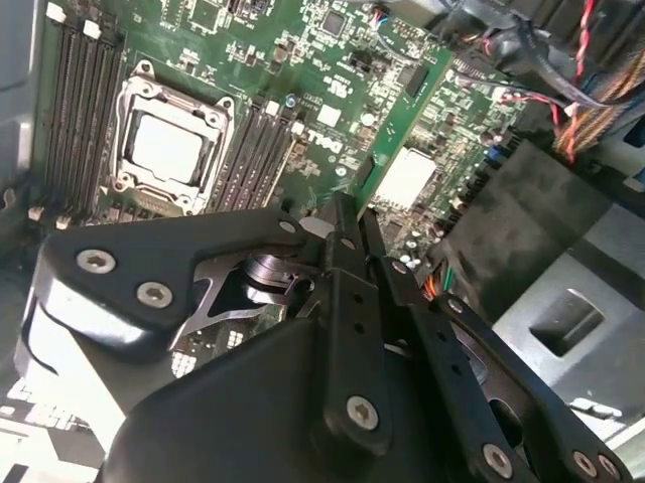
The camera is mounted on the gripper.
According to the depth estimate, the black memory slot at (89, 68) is 10.2 in from the camera.
